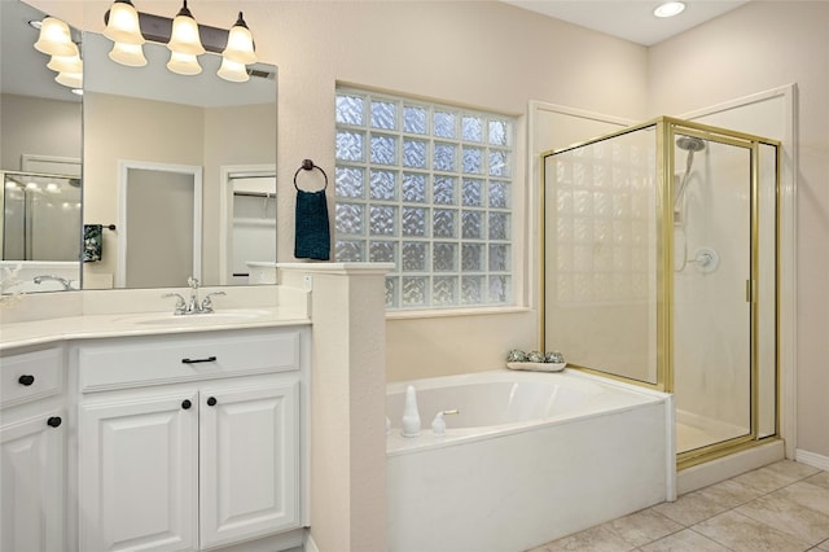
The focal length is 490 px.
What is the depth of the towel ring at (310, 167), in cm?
231.6
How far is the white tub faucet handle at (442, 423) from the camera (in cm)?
184.9
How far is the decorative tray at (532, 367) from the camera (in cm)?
279.5
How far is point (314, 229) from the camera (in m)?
2.266
